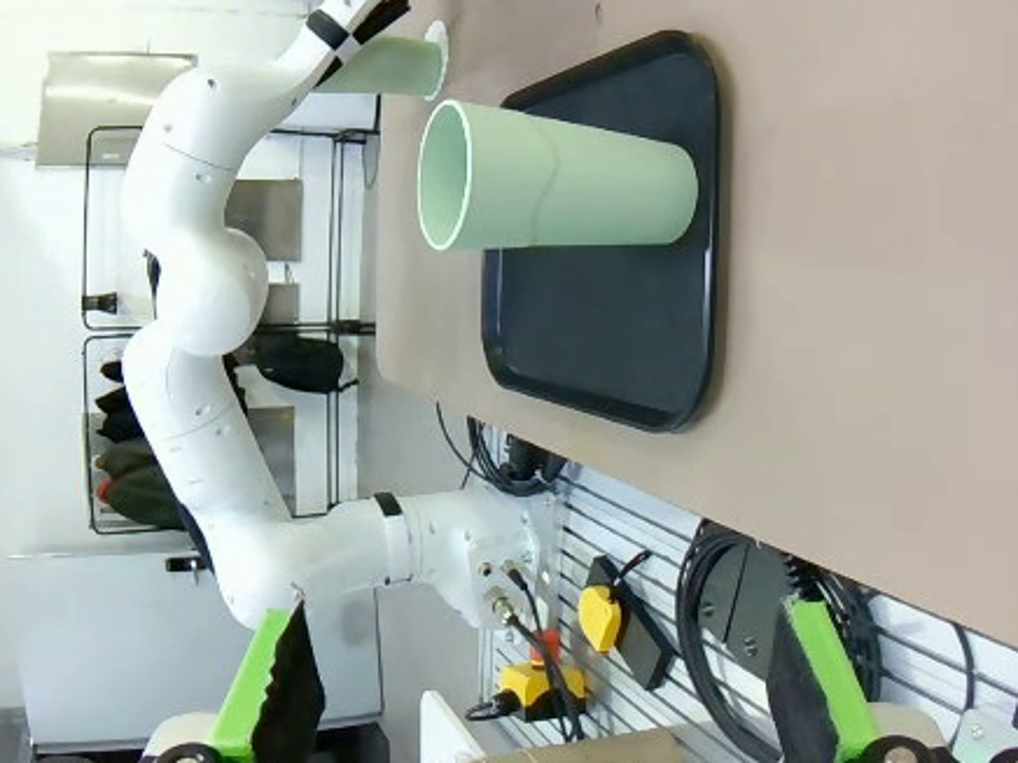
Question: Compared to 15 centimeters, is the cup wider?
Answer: no

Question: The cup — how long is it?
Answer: 17.4 centimeters

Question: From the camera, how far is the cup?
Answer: 46.0 centimeters

